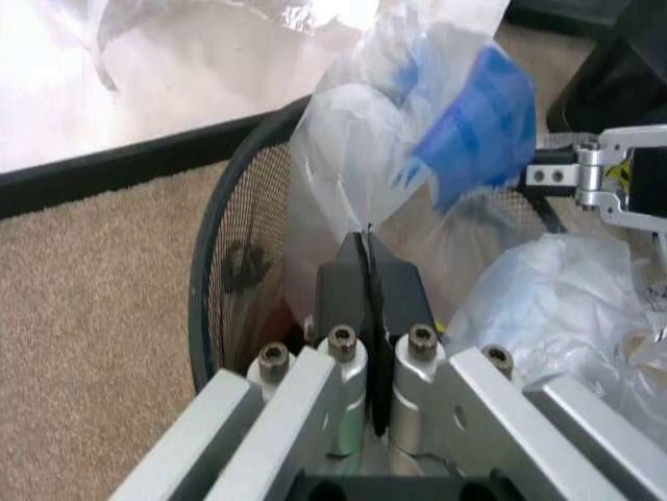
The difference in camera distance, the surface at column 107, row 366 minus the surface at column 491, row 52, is 20.8 cm.
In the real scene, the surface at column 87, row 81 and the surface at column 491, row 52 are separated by 39.2 cm, point to point.
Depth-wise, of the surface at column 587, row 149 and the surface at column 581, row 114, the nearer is the surface at column 587, row 149.
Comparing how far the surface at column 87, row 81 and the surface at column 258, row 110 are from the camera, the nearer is the surface at column 87, row 81.
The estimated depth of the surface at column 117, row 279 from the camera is 41.0 cm.
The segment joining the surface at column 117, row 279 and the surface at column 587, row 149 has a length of 47.2 cm.
